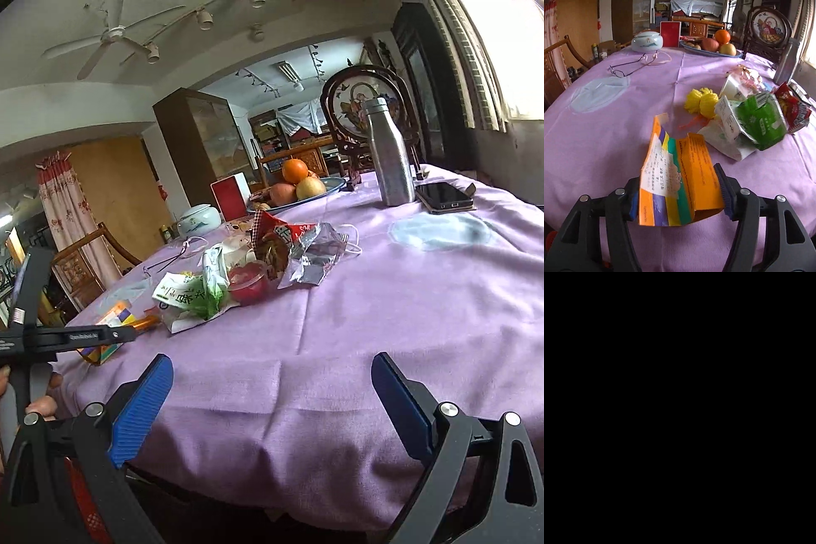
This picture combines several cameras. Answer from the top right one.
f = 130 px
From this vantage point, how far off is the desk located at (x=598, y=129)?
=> 6.5 inches
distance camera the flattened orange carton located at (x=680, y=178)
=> 4.0 inches
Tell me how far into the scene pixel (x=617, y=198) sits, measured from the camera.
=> 2.6 inches
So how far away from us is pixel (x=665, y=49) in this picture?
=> 18.7 inches
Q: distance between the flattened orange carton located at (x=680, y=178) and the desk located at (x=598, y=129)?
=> 5.7 inches
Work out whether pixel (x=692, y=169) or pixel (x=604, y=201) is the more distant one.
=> pixel (x=692, y=169)
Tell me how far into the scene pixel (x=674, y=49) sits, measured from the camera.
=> 19.0 inches
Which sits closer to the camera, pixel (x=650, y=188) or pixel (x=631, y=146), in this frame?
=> pixel (x=650, y=188)
